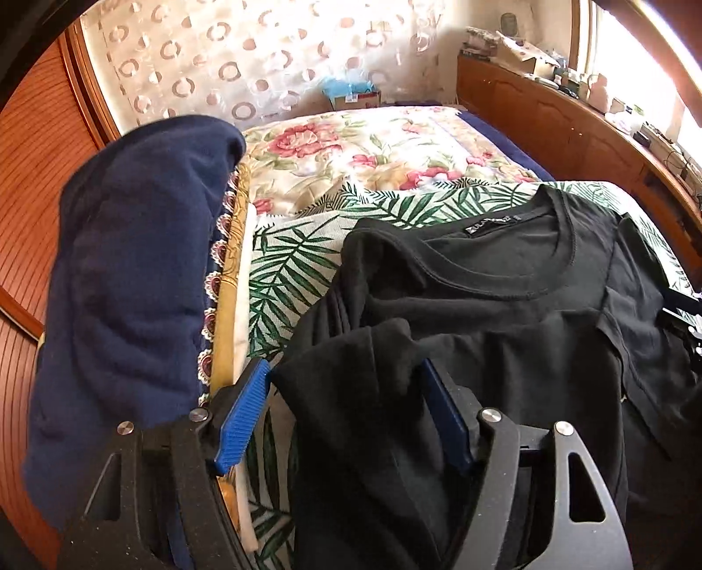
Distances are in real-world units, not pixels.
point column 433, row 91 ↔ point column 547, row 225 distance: 1934 millimetres
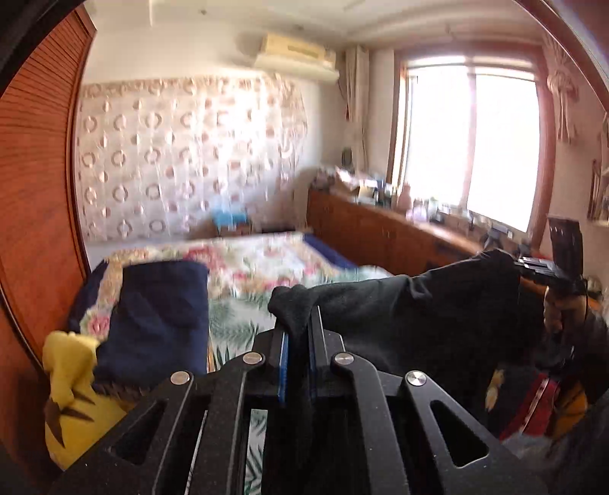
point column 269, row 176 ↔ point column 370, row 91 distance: 1388 millimetres
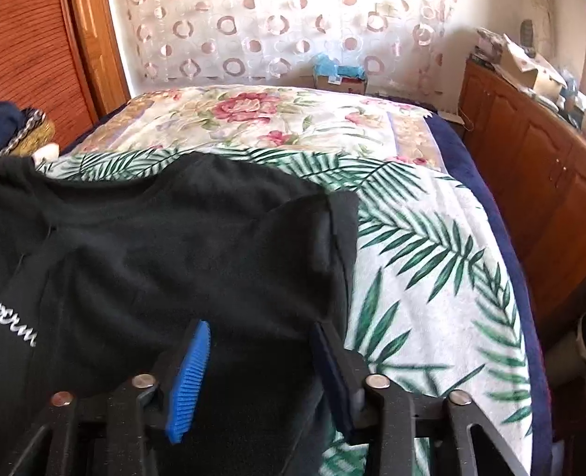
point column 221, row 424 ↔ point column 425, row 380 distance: 100 millimetres
